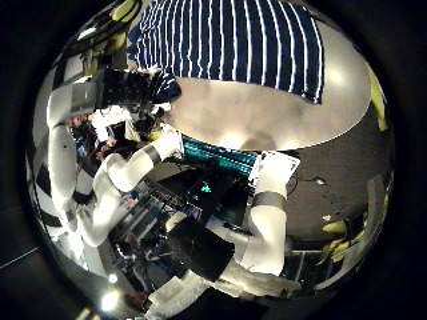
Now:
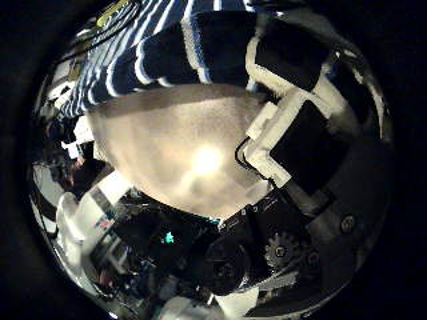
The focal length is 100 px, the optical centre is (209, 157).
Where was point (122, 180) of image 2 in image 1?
[172, 140]
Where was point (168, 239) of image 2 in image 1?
[207, 190]
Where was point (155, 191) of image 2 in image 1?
[213, 133]
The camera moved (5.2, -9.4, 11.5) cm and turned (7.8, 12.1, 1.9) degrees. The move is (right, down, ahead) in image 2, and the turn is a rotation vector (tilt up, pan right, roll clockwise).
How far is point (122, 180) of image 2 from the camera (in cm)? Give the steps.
Match in image 1: (172, 140)
Lens distortion: too large to triangulate
Estimated depth: about 28.0 cm
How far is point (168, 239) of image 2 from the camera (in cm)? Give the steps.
Match in image 1: (207, 190)
Lens distortion: too large to triangulate
Estimated depth: about 27.4 cm
